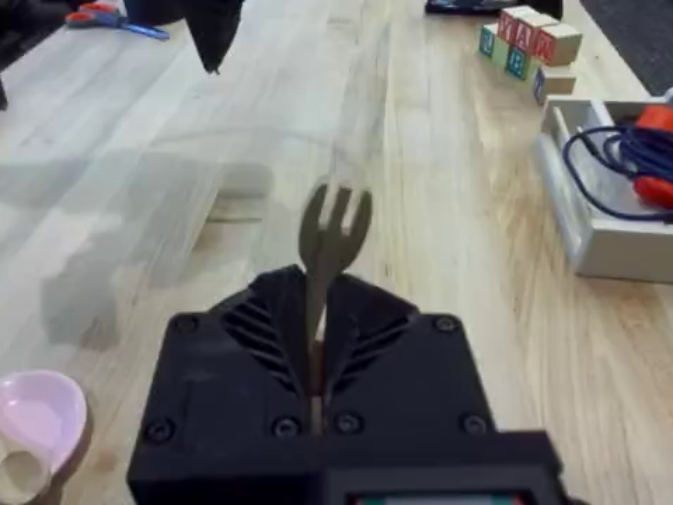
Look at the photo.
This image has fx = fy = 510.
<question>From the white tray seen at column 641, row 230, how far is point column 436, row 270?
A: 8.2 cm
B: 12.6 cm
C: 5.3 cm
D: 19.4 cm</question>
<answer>B</answer>
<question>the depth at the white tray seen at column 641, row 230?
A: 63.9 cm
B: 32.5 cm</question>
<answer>B</answer>
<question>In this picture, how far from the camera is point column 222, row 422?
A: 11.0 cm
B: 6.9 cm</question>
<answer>A</answer>
